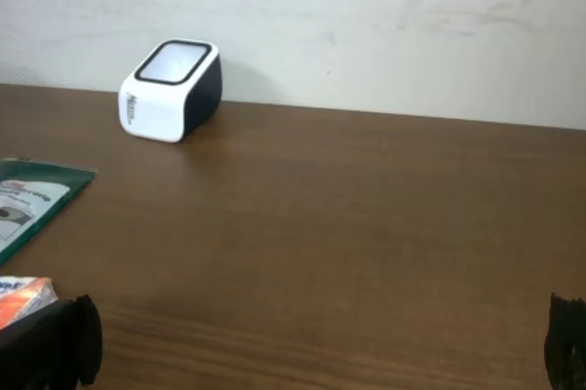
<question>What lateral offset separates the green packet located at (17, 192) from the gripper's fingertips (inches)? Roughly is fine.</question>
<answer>left: 11 inches</answer>
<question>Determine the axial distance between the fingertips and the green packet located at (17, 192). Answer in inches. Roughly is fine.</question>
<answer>about 11 inches</answer>
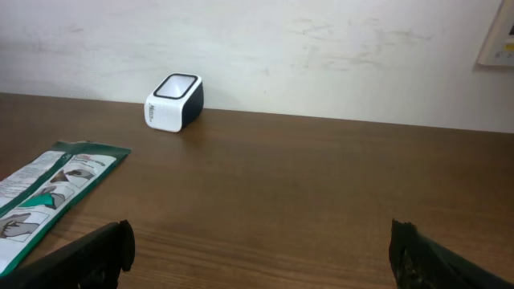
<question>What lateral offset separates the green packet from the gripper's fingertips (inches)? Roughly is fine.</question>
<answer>left: 11 inches</answer>
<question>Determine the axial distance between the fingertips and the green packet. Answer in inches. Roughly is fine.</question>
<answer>about 9 inches</answer>
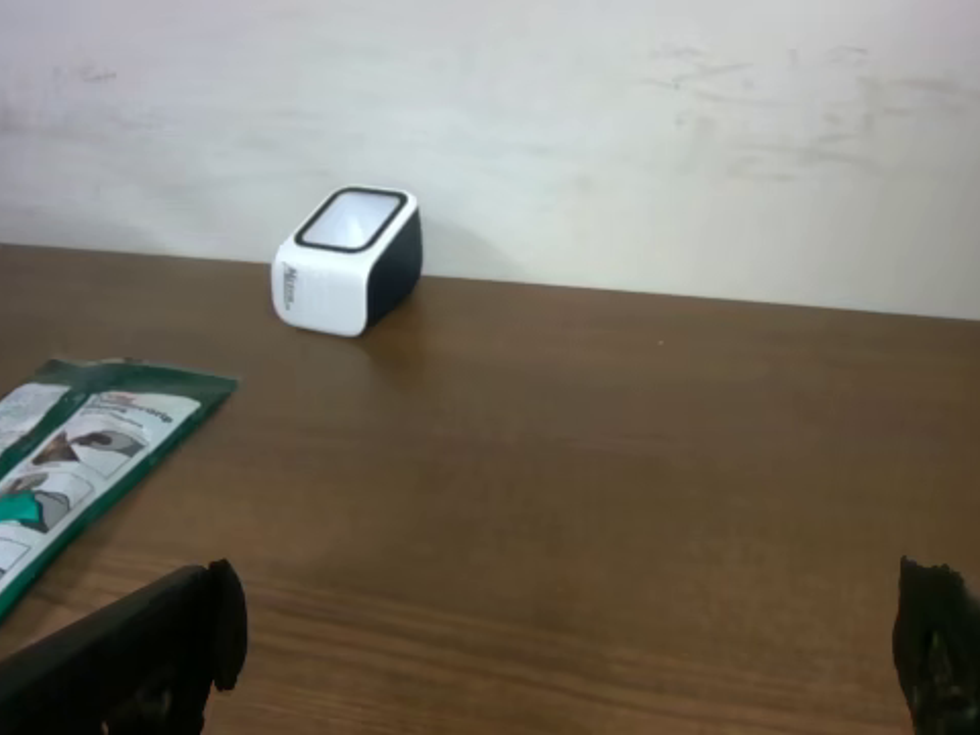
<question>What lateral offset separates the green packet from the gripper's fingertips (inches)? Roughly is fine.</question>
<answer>left: 11 inches</answer>
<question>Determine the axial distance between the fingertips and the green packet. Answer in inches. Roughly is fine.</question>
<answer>about 9 inches</answer>
